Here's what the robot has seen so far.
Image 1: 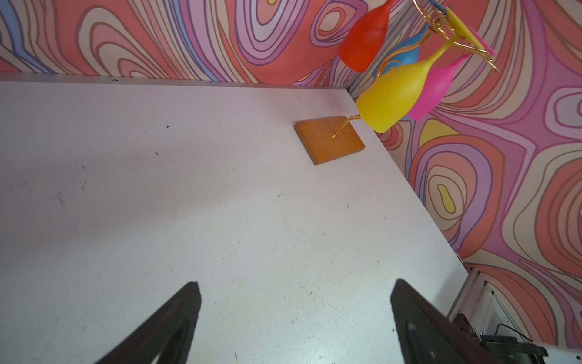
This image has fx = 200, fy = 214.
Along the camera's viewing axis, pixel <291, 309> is 34.4 centimetres out.
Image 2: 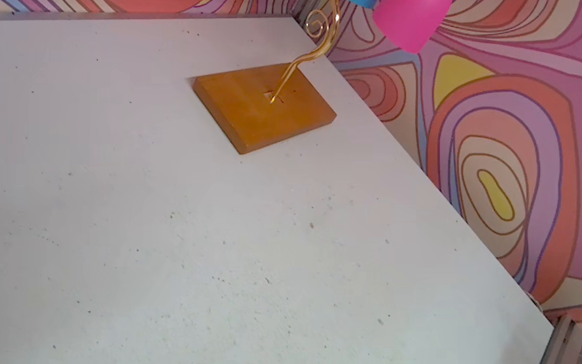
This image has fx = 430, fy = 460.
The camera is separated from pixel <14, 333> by 32.5 centimetres.
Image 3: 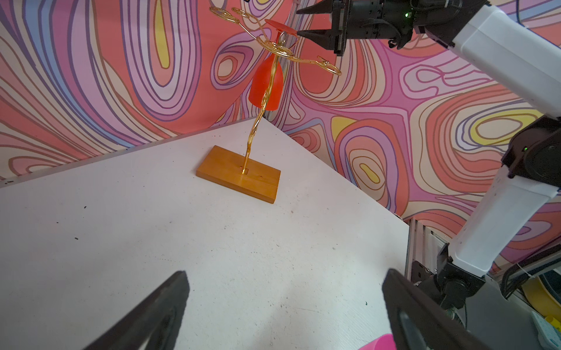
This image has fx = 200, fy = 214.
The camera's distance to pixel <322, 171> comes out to 72.8 centimetres.
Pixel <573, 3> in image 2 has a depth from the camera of 62.9 centimetres.
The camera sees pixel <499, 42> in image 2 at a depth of 70.3 centimetres.
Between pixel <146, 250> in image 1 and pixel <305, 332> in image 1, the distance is 27.6 centimetres.
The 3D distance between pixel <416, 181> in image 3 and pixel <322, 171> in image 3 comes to 32.1 centimetres.
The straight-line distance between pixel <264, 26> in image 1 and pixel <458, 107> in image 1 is 58.2 centimetres.
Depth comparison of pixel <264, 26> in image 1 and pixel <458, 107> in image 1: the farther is pixel <458, 107> in image 1.
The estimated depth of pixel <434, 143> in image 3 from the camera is 61.0 centimetres.
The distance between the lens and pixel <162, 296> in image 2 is 40.1 centimetres.
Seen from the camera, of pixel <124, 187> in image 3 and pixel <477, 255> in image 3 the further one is pixel <124, 187> in image 3.
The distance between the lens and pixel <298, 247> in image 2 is 52.4 centimetres.
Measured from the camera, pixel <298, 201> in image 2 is 56.9 centimetres away.
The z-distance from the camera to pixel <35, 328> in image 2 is 33.4 centimetres.
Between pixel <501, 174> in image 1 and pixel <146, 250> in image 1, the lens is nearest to pixel <146, 250> in image 1.
